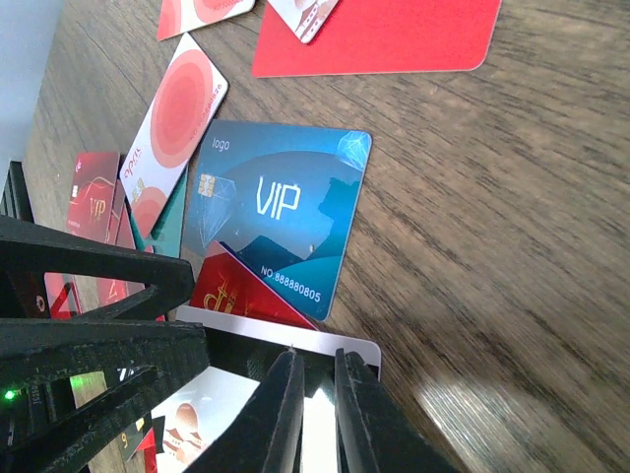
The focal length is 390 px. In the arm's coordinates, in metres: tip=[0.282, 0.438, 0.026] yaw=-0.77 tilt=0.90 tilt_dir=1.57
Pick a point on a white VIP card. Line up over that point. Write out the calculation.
White VIP card: pixel (305, 17)
Where the gripper would land: (338, 371)
Gap right in the image ≈ -0.009 m
Gap up in the image ≈ 0.107 m
Image right, in the arm's axes = (cos(yaw), sin(yaw)) = (cos(-0.77), sin(-0.77)) = (0.718, -0.696)
Image up, in the arm's axes = (-sin(yaw), cos(yaw)) = (0.696, 0.718)
Move = gap right * image right + gap up * image up = -0.009 * (0.718, -0.696) + 0.107 * (0.696, 0.718) = (0.068, 0.083) m
Target = tip + move = (0.282, 0.438) + (0.068, 0.083) = (0.350, 0.521) m
Length of the move = sqrt(0.068^2 + 0.083^2) = 0.107 m
Lined up already (within 0.02 m)? 0.107 >= 0.02, so no
